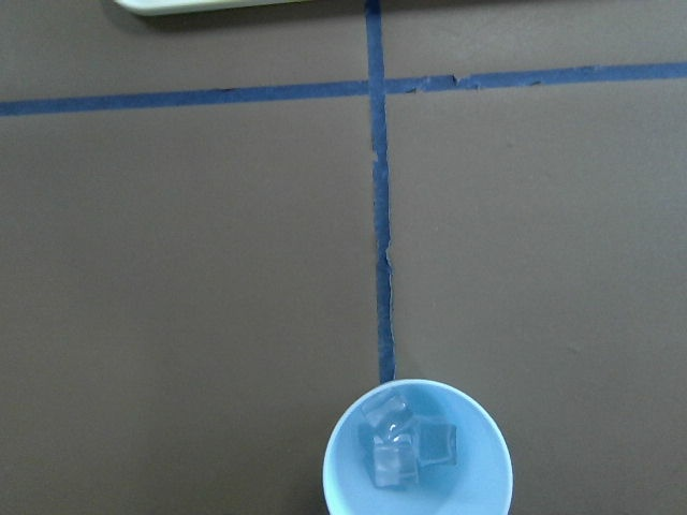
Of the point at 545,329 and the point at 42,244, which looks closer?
the point at 545,329

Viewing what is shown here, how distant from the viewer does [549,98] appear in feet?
0.99

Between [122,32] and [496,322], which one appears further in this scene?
[122,32]

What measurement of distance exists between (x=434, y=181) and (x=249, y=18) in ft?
0.52

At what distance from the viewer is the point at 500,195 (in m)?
0.30

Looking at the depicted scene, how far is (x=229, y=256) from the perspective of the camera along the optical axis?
30.1cm

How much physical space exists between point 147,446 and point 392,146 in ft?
0.76

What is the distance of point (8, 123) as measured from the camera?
1.042ft

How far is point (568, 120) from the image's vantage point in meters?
0.30

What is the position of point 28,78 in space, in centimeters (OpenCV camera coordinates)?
(-20.5, -11.5, 32.0)

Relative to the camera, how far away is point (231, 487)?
0.28 m

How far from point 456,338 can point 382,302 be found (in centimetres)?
4.8

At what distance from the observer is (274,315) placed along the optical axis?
29.6cm

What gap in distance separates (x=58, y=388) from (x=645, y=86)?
399 mm

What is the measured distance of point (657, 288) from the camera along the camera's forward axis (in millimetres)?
287

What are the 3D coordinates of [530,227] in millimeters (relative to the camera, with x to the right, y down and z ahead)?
(110, -17, 294)

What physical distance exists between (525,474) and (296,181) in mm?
215

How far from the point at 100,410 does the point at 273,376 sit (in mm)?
105

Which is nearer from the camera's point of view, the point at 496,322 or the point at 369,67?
the point at 496,322

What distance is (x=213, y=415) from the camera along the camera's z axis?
11.44 inches

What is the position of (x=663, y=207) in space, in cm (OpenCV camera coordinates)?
(18.8, -2.9, 29.2)
